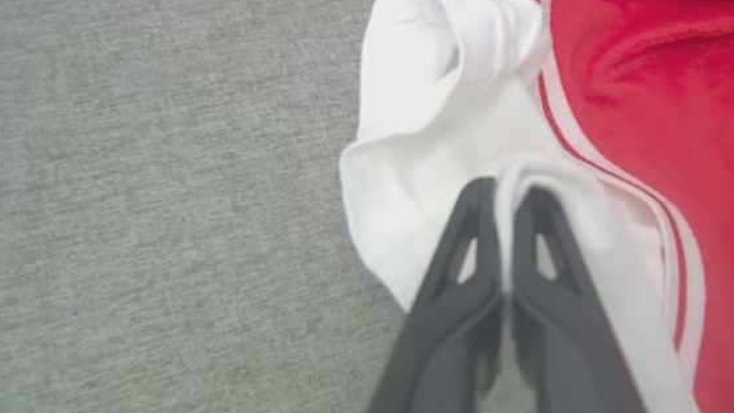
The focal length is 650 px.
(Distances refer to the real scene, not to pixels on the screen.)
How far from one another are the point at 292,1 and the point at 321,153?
4.9 cm

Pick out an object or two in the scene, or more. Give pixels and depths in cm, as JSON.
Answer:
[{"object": "white cloth", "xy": [436, 92], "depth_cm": 15.7}]

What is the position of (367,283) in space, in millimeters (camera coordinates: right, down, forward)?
(1, 20, 177)

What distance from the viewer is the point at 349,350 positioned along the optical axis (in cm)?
17.3

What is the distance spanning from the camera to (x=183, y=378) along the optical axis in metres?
0.172

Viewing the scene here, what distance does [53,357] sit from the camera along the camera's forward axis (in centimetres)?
17.3

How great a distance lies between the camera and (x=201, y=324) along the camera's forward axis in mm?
175

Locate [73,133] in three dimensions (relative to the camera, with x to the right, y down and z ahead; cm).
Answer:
(-7.4, -2.0, 18.9)

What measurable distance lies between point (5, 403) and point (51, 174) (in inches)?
2.14

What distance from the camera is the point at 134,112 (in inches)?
7.49

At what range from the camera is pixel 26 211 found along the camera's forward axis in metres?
0.183

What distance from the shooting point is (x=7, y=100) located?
19.2 cm

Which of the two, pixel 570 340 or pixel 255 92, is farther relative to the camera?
pixel 255 92

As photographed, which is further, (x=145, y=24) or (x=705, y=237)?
(x=145, y=24)

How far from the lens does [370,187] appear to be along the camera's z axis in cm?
15.5

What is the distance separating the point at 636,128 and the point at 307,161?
0.314 feet

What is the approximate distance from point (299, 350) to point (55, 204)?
0.230 ft

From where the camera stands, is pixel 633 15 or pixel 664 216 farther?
pixel 633 15
